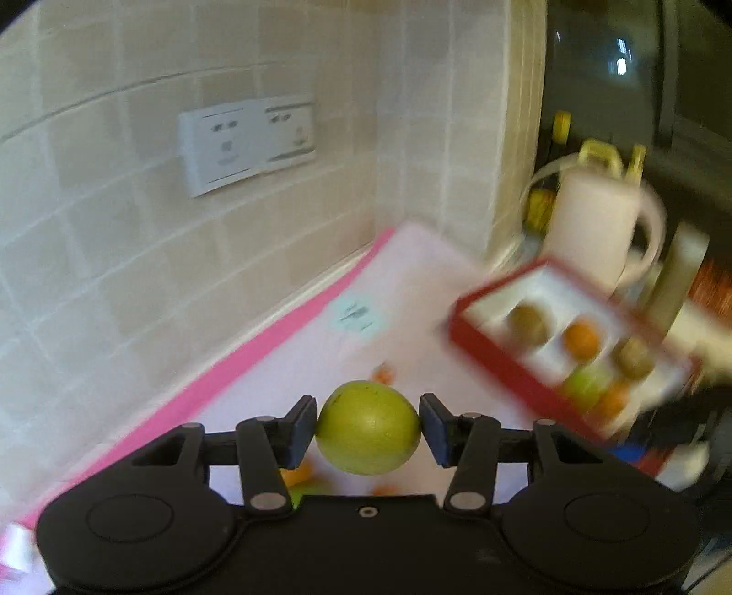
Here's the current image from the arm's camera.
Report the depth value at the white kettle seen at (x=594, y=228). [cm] Approx. 42.8 cm
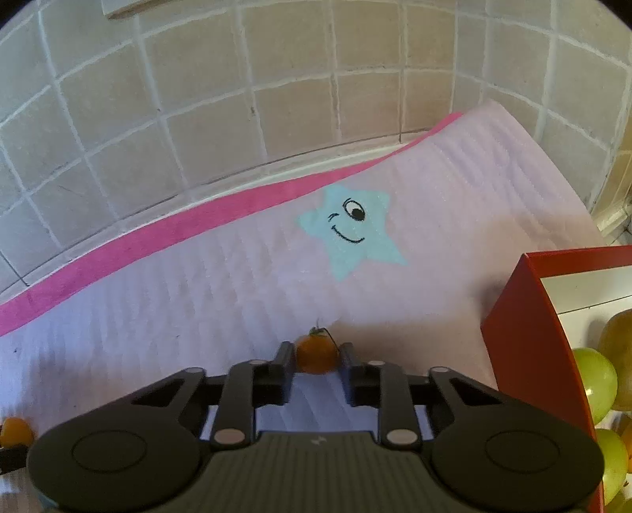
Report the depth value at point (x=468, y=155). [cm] Approx. 21.0 cm
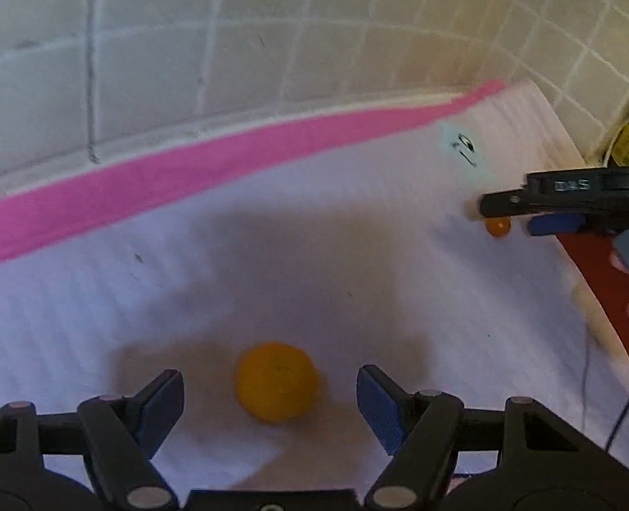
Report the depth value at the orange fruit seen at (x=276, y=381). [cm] Approx. 17.5 cm
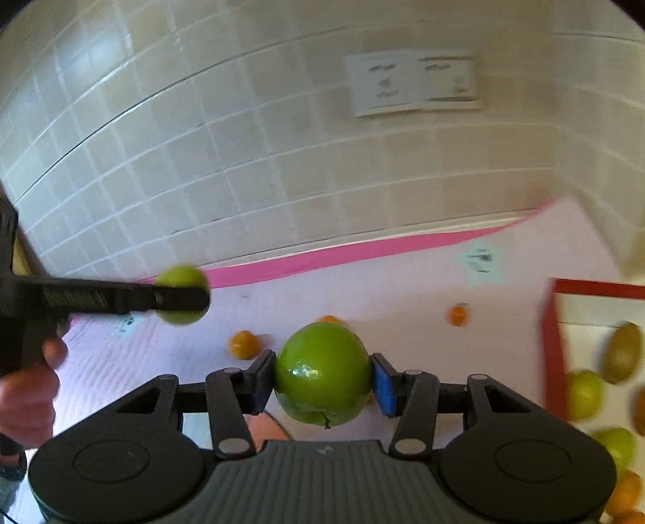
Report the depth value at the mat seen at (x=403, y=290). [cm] Approx. 37.5 cm
